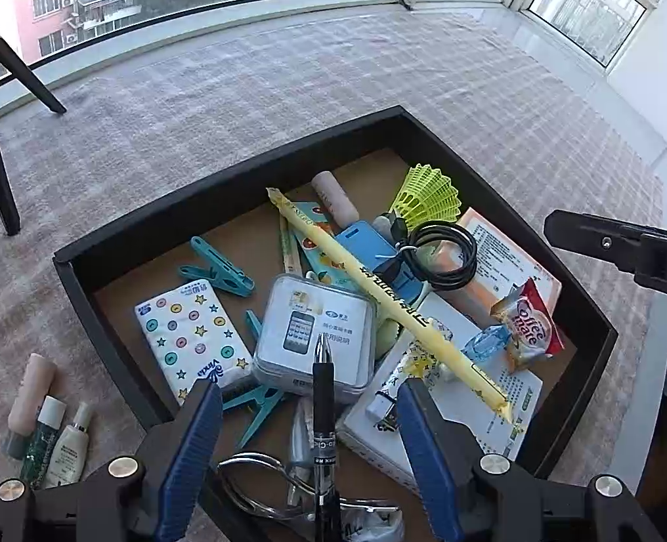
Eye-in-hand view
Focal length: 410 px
<question>Is the tray @ <121, 361> at less than 25cm from the camera? Return a boolean.</question>
<answer>True</answer>
<question>Which one is less deep in the scene, the tin @ <310, 333> or the pen @ <323, 427>?</question>
<answer>The pen.</answer>
<question>How far into the scene is the surface at <43, 341>, counting from the camera? I need it in cm.</question>
<answer>22.3cm.</answer>
